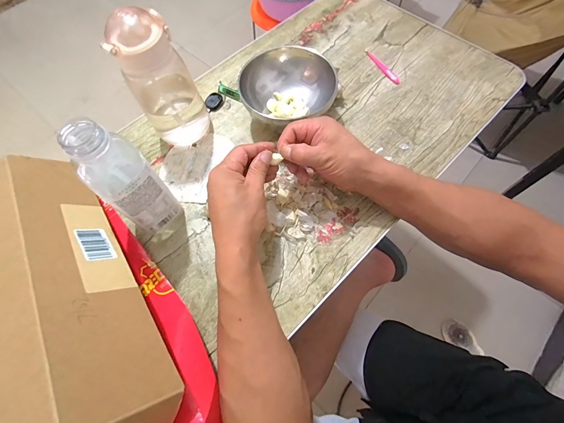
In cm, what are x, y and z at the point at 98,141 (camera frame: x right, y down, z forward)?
(-17.2, -6.5, 27.5)

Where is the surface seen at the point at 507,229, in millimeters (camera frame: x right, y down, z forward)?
(262, 21, 340)

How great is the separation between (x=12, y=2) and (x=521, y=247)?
9.683ft

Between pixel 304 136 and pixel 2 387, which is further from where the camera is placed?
pixel 304 136

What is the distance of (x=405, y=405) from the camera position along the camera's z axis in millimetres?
434

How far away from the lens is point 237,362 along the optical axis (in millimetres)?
281

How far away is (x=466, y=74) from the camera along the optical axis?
1.688ft

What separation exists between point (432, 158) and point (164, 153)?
419 millimetres

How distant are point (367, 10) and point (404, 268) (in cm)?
53.7

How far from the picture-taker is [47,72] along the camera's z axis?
143.9cm

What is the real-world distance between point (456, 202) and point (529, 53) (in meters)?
0.923

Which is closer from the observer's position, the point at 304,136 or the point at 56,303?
the point at 56,303

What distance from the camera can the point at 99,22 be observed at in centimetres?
157.8

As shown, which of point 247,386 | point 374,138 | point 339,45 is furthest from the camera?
point 339,45

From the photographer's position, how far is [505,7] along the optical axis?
47.43 inches

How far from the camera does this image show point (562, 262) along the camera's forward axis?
1.014 ft

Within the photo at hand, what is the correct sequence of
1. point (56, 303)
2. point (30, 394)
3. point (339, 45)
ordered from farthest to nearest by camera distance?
point (339, 45), point (56, 303), point (30, 394)

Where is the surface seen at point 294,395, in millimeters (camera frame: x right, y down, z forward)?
(12, 180, 287)

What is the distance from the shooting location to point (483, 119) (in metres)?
0.474

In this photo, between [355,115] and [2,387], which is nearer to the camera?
[2,387]

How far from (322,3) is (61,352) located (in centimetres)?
72.1

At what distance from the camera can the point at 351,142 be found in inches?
13.90

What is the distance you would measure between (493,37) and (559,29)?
21.3cm
